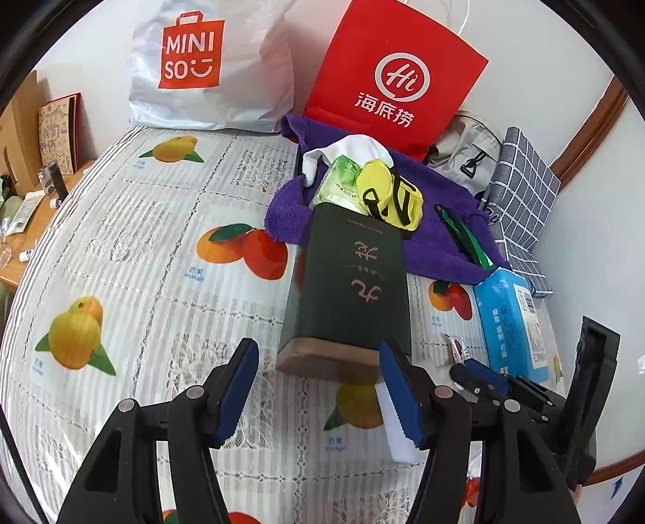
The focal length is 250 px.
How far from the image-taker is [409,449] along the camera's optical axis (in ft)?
0.516

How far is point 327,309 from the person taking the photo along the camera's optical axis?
14.1 centimetres

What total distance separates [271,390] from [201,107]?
32.6cm

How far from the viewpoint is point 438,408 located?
6.4 centimetres

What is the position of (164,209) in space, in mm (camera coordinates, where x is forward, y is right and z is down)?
(206, -154, -54)

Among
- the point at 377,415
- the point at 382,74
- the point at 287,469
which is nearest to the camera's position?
the point at 287,469

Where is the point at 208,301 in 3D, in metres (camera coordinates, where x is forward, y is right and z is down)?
(0.177, -0.089, 0.030)

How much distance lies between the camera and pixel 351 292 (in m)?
0.152

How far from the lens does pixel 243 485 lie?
11.0 cm

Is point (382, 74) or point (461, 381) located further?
point (382, 74)

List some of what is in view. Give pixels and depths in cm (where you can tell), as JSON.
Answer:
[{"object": "white bag", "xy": [210, 67]}, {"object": "book", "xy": [60, 132]}, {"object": "wooden side table", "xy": [13, 272]}, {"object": "checked cloth", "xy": [522, 185], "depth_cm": 35.4}, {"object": "dark green box", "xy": [352, 282], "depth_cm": 15.6}, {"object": "grey backpack", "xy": [465, 156], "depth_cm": 39.9}]

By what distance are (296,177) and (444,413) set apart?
0.762ft

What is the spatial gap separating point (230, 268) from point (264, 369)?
88 millimetres

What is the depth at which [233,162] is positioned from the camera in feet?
0.898

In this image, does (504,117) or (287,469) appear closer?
(287,469)

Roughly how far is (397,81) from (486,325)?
14.42 inches

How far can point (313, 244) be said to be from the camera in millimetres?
167

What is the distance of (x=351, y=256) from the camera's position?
0.551 ft
